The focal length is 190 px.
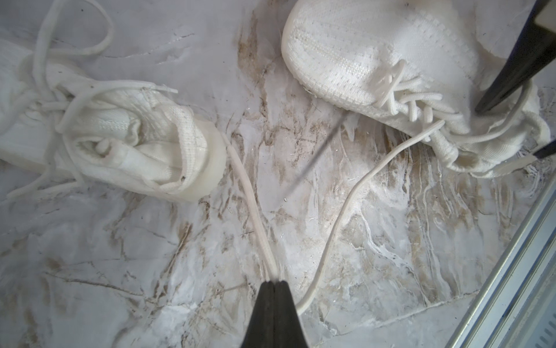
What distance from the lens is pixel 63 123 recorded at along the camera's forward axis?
110 mm

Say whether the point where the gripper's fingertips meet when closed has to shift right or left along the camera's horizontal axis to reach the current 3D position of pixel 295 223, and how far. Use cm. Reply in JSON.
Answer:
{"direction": "right", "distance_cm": 2.3}

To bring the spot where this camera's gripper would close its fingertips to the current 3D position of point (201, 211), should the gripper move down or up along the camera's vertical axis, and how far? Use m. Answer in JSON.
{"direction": "up", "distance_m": 0.022}

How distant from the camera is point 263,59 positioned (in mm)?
202

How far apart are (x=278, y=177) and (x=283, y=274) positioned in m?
0.098

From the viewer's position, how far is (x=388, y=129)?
0.728ft

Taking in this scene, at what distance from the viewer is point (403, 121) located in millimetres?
172

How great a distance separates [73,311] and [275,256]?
196mm

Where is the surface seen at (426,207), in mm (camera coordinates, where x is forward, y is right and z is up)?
(230, 179, -29)

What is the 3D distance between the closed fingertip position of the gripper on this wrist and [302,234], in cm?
11.9

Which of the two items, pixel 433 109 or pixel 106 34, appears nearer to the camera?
pixel 433 109

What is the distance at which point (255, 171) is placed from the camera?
20.3 centimetres

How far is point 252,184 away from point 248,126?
0.056m

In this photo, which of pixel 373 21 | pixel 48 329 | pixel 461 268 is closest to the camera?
pixel 373 21

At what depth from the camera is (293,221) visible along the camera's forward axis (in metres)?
0.209

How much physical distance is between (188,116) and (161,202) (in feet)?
0.314

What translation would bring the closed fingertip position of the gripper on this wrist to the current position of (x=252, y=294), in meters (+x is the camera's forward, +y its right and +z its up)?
(0.110, -0.023, -0.060)

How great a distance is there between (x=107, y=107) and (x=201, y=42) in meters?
0.114

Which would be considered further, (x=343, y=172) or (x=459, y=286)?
(x=459, y=286)

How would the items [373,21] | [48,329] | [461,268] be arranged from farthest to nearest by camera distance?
1. [461,268]
2. [48,329]
3. [373,21]

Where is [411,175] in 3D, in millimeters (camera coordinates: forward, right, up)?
(227, 159, 6)

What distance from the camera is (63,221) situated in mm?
180

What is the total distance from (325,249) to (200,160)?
0.155 meters

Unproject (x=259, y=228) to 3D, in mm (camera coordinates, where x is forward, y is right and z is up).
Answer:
(200, -15, -45)

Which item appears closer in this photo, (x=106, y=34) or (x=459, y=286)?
(x=106, y=34)

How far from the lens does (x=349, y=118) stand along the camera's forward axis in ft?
0.706

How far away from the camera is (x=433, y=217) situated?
23.2cm
